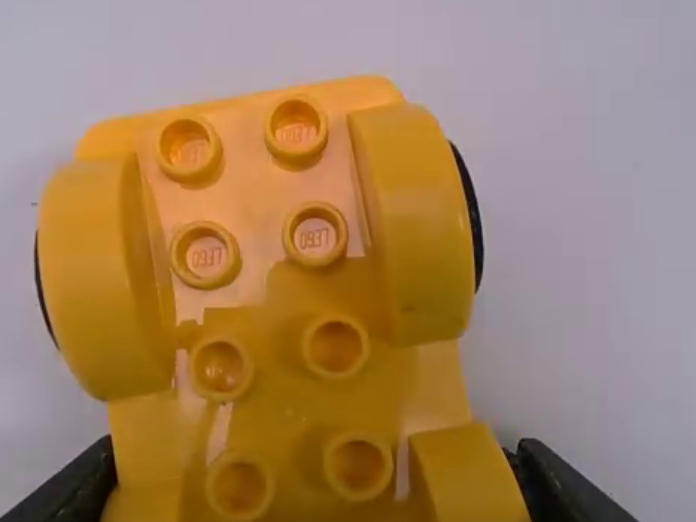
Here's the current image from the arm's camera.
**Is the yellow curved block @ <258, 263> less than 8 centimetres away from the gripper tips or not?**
yes

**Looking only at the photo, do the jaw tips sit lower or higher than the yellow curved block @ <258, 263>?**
lower

